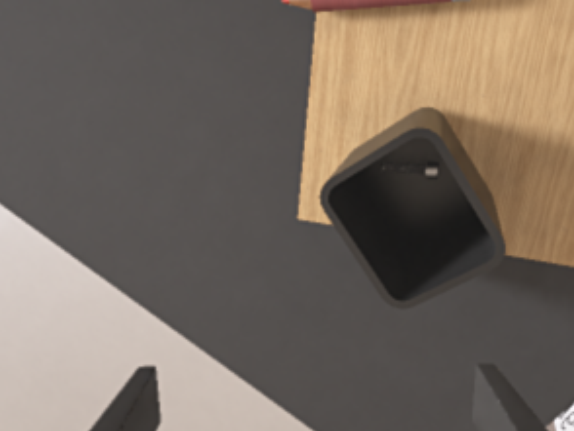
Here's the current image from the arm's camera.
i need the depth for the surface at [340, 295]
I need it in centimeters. approximately 43.2 centimeters
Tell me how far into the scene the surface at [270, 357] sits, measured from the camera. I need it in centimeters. approximately 47.0 centimeters
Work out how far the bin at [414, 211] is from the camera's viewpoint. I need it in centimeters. approximately 39.1 centimeters
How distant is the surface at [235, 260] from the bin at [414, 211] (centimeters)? approximately 15.2 centimeters
